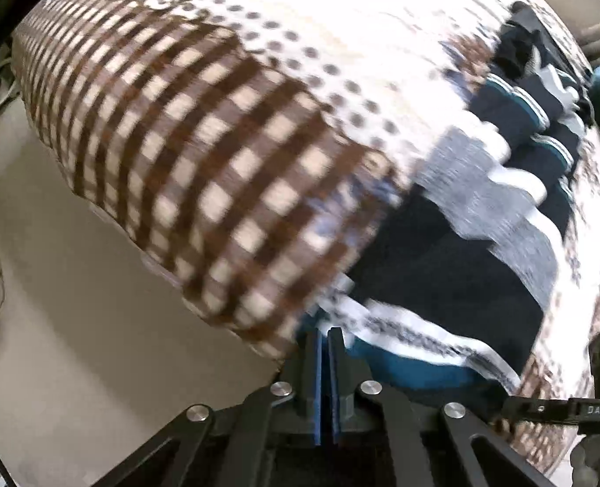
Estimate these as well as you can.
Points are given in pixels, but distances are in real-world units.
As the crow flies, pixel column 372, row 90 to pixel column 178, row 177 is 14.5 centimetres.
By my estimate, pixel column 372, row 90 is 16.9 centimetres from the camera.
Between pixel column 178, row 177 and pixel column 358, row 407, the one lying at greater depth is pixel column 178, row 177.
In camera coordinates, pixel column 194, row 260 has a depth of 16.7 centimetres.
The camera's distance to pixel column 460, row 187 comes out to 17.3 centimetres.
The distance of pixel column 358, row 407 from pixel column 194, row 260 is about 13.8 centimetres.
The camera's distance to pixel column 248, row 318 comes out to 17.1 centimetres.
